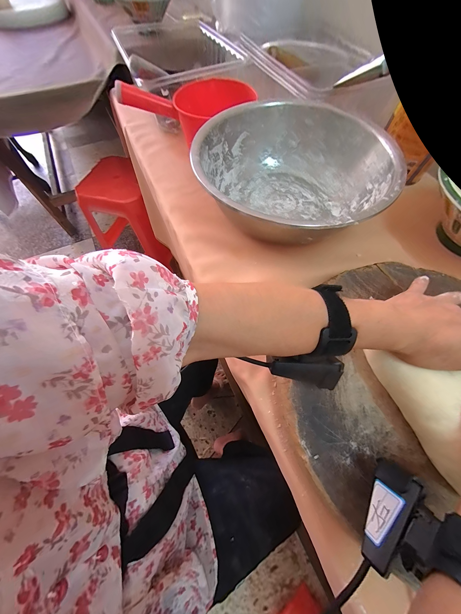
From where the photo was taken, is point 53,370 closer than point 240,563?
Yes

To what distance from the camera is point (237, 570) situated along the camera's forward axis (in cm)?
33.3

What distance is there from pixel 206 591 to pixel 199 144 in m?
0.681

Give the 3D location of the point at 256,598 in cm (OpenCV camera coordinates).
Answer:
(8.4, 93.5, 67.4)

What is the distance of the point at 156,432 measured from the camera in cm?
34.0

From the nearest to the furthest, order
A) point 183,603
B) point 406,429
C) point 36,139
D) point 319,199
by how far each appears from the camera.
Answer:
point 406,429 → point 183,603 → point 319,199 → point 36,139

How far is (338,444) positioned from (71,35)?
1798 millimetres

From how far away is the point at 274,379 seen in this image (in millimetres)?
289

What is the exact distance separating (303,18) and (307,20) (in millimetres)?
18

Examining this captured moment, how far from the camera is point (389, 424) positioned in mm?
231

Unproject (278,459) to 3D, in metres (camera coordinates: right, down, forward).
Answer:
(0.060, 0.190, 0.262)

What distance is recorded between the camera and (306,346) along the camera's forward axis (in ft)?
0.589

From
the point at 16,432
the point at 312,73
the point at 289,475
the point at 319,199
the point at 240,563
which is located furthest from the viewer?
the point at 312,73

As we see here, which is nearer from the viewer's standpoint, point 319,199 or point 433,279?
point 433,279

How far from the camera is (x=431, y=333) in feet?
0.636

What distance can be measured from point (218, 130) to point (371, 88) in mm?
375

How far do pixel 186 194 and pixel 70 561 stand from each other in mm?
523

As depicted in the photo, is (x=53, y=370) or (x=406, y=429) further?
(x=406, y=429)

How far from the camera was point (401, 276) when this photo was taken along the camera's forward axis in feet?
1.040

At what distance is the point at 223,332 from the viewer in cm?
15.3

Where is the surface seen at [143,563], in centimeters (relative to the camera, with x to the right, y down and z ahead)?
(-9.2, 27.0, 22.2)

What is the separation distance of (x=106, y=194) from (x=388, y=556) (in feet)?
3.663

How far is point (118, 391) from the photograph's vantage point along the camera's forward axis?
4.88 inches
